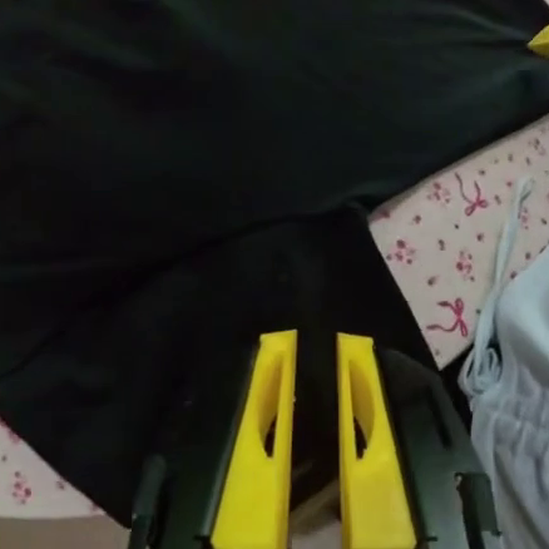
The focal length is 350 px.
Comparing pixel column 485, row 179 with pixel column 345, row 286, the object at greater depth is pixel column 485, row 179.
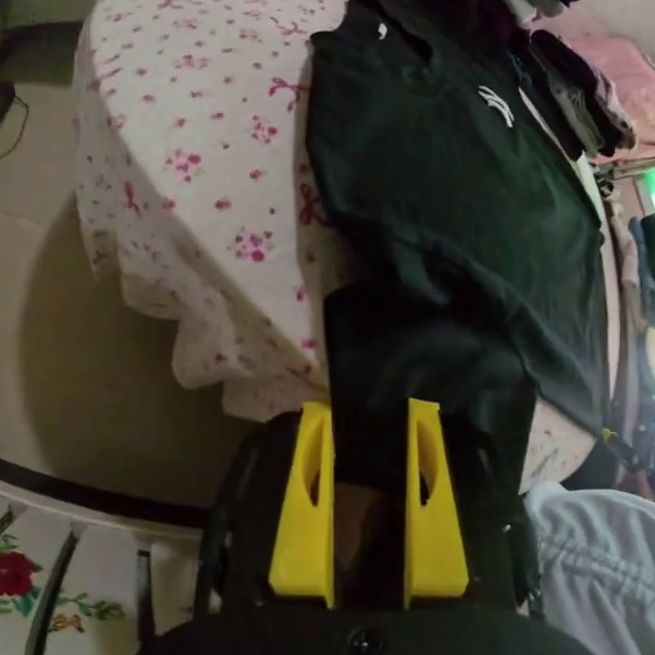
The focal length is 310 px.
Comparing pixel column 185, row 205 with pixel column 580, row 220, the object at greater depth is pixel column 580, row 220.
